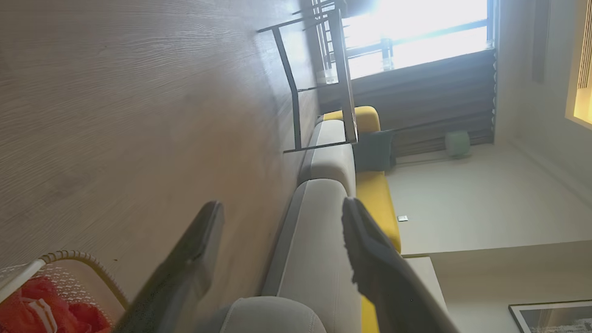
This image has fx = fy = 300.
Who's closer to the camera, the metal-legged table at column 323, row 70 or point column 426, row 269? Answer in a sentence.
Of point column 426, row 269 and the metal-legged table at column 323, row 70, the one nearer the lens is point column 426, row 269.
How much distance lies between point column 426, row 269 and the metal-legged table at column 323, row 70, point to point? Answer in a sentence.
The distance of point column 426, row 269 from the metal-legged table at column 323, row 70 is about 2.27 metres.
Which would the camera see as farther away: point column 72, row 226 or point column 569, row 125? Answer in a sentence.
Comparing point column 569, row 125 and point column 72, row 226, the more distant object is point column 569, row 125.
